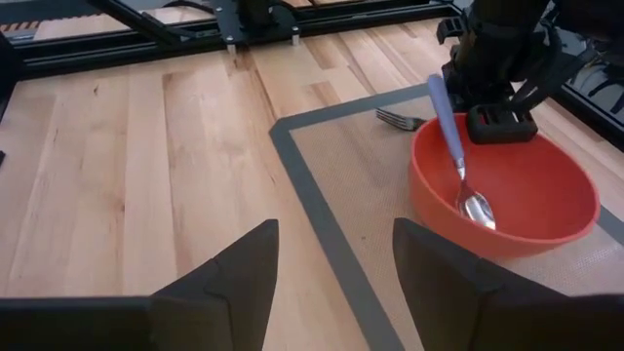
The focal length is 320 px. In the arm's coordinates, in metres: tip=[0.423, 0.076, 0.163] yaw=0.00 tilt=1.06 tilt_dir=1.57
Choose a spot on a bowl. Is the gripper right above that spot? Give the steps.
Bowl: at (458, 229)
Where the gripper would land: (324, 349)
Offset right in the picture ≈ 0.103 m
Offset up in the picture ≈ 0.069 m
Picture right, in the arm's axes = (cos(yaw), sin(yaw)) = (cos(0.00), sin(0.00)) = (1.000, 0.000)
Picture up, in the arm's axes = (-sin(yaw), cos(yaw)) = (0.000, 1.000)
Move = offset right × picture right + offset up × picture up = 0.103 × (1.000, 0.000) + 0.069 × (0.000, 1.000) = (0.103, 0.069) m
Target = tip + move = (0.423, 0.076) + (0.103, 0.069) = (0.526, 0.145) m
Distance to move = √(0.103² + 0.069²) = 0.124 m
Lined up (within 0.02 m)? 0.124 ≥ 0.02, so no
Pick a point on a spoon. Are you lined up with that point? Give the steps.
Spoon: at (450, 132)
Where the gripper would land: (324, 349)
Offset right in the picture ≈ 0.118 m
Offset up in the picture ≈ 0.163 m
Picture right, in the arm's axes = (cos(yaw), sin(yaw)) = (cos(0.00), sin(0.00)) = (1.000, 0.000)
Picture up, in the arm's axes = (-sin(yaw), cos(yaw)) = (0.000, 1.000)
Move = offset right × picture right + offset up × picture up = 0.118 × (1.000, 0.000) + 0.163 × (0.000, 1.000) = (0.118, 0.163) m
Target = tip + move = (0.423, 0.076) + (0.118, 0.163) = (0.541, 0.239) m
Distance to move = √(0.118² + 0.163²) = 0.201 m
Lined up (within 0.02 m)? 0.201 ≥ 0.02, so no
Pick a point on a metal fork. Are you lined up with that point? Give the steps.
Metal fork: at (396, 119)
Where the gripper would land: (324, 349)
Offset right in the picture ≈ 0.100 m
Offset up in the picture ≈ 0.266 m
Picture right, in the arm's axes = (cos(yaw), sin(yaw)) = (cos(0.00), sin(0.00)) = (1.000, 0.000)
Picture up, in the arm's axes = (-sin(yaw), cos(yaw)) = (0.000, 1.000)
Move = offset right × picture right + offset up × picture up = 0.100 × (1.000, 0.000) + 0.266 × (0.000, 1.000) = (0.100, 0.266) m
Target = tip + move = (0.423, 0.076) + (0.100, 0.266) = (0.523, 0.342) m
Distance to move = √(0.100² + 0.266²) = 0.284 m
Lined up (within 0.02 m)? 0.284 ≥ 0.02, so no
